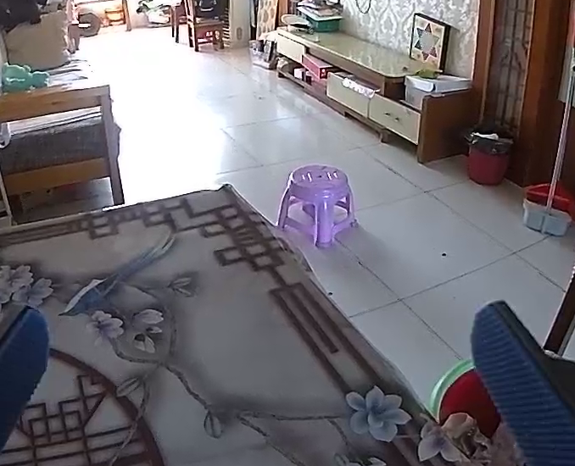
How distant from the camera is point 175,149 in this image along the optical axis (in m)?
2.79

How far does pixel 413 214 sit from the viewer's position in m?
2.23

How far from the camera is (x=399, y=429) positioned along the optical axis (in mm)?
445

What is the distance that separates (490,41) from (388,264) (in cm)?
132.6

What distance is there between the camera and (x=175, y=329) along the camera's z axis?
22.00 inches

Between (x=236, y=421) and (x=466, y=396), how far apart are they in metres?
0.31

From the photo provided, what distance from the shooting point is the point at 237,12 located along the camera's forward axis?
476.8 cm

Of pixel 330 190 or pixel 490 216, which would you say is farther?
pixel 490 216

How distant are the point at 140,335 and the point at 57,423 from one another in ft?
0.46

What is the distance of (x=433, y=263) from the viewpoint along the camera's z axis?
1918 mm

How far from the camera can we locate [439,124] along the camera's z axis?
260.3cm

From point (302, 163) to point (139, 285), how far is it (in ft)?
6.92

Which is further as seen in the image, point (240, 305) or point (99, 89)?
point (99, 89)

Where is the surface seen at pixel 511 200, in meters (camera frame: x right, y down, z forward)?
(1.065, -0.130, 2.320)

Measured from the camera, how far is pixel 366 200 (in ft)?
7.67

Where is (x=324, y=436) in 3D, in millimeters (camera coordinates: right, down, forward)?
(34, 183, 441)

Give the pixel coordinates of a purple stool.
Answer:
[318,198]

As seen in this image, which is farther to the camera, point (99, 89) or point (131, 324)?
point (99, 89)
